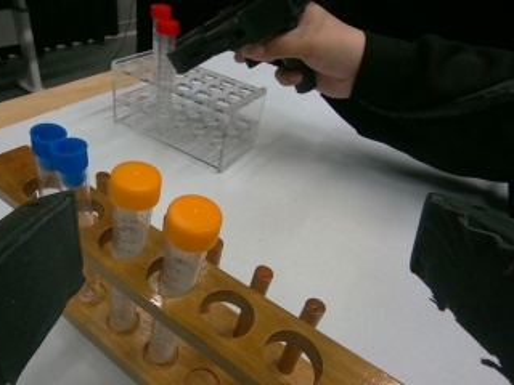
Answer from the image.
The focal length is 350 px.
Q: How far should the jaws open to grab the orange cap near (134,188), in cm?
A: The orange cap near (134,188): about 2.0 cm.
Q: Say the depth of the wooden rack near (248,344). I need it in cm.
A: About 13.4 cm.
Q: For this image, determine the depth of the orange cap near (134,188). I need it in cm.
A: Approximately 13.7 cm.
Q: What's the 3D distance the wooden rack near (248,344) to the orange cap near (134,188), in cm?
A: approx 7.5 cm
